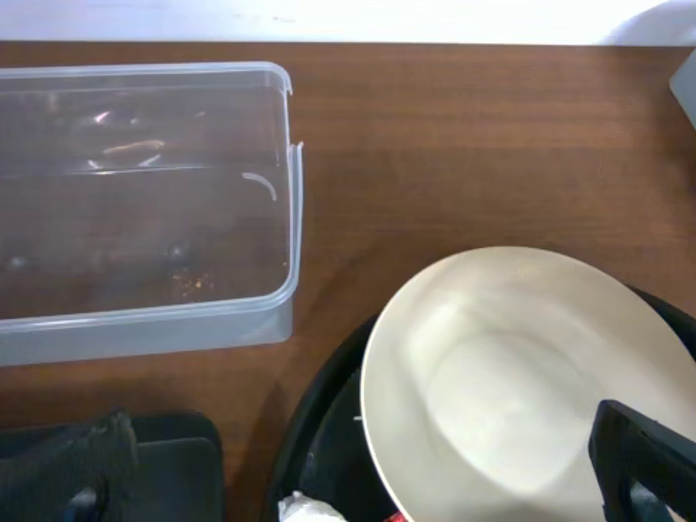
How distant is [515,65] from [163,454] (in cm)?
47.9

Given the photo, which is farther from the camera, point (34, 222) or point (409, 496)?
point (34, 222)

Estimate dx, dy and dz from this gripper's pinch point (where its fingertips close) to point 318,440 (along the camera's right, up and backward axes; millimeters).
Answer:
(-22, -81, -209)

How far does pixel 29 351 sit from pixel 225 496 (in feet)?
0.494

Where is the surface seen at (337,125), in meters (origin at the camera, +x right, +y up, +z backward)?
(-0.010, 0.127, -0.443)

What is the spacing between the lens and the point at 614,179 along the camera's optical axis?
1.373ft

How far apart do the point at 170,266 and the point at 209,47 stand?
0.260m

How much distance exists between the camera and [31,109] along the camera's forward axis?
0.347 m

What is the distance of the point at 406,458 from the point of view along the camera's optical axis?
0.904ft

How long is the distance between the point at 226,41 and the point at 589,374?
1.520ft

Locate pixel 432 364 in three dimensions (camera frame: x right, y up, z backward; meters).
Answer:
(0.059, -0.071, -0.322)

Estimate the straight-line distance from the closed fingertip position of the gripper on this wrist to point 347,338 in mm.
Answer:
229

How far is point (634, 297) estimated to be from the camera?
0.974ft

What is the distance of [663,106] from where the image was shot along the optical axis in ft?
1.522

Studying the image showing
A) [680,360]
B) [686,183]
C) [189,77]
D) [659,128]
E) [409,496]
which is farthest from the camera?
[659,128]

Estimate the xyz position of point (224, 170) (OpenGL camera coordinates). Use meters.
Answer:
(-0.106, 0.078, -0.410)

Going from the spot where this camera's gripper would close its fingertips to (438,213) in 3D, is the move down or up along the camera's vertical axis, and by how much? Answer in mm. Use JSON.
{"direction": "up", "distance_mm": 74}

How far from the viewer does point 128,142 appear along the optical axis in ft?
1.264

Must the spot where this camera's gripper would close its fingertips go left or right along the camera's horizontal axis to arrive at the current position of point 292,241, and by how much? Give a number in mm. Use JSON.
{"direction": "left", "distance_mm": 34}

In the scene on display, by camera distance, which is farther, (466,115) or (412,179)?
(466,115)

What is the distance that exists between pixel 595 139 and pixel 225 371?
39.2cm

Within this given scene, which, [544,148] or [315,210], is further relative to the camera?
[544,148]

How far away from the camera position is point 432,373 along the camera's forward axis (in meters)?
0.320

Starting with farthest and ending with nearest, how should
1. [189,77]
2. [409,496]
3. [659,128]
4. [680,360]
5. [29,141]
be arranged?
1. [659,128]
2. [29,141]
3. [189,77]
4. [680,360]
5. [409,496]

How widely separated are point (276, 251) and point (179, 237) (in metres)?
0.079

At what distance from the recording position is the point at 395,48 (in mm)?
497

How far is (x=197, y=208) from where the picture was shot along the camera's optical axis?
0.392m
